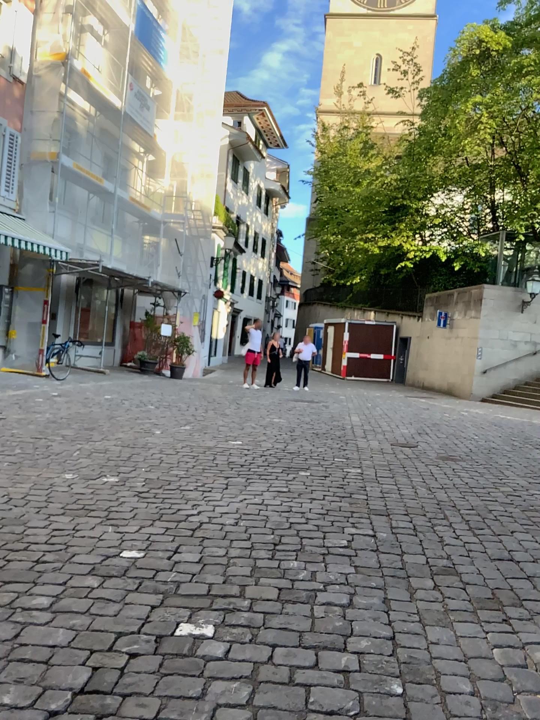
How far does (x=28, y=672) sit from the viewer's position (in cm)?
206

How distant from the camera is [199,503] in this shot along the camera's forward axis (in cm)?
416

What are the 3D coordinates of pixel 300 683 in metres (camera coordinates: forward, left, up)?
(2.10, -0.11, -1.15)

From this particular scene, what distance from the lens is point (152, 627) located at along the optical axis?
95.1 inches

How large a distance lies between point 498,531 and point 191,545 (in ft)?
6.76

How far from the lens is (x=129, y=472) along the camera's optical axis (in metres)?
4.79

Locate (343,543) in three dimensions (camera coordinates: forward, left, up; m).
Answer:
(3.59, -0.44, -1.14)

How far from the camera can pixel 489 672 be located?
2.27m

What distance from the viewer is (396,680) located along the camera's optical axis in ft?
7.07

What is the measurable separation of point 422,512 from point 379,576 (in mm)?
1349

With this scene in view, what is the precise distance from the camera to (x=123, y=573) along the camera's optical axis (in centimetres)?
292

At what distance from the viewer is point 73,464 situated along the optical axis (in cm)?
490

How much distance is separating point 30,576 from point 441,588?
1996 mm

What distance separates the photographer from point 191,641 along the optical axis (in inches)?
91.7

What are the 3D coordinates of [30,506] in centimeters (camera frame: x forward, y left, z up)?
(385, 152, -99)
